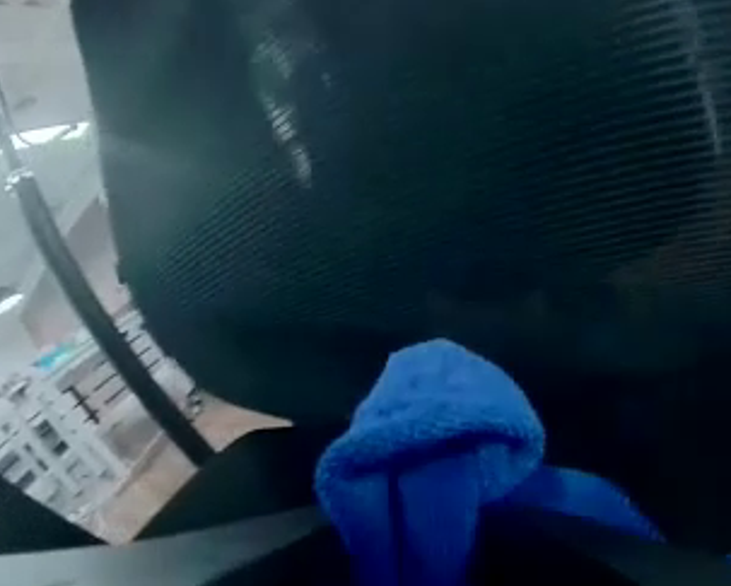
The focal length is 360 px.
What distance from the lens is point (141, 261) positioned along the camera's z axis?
0.830 ft

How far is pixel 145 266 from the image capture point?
0.252 metres

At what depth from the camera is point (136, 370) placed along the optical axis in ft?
1.829

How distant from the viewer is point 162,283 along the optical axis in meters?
0.253

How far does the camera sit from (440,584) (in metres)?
0.069

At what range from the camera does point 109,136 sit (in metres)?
0.218

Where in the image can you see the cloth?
[428, 456]

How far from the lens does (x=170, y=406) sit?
588mm

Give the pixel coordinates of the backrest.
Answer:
[498,66]

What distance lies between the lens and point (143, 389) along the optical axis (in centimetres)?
56.1
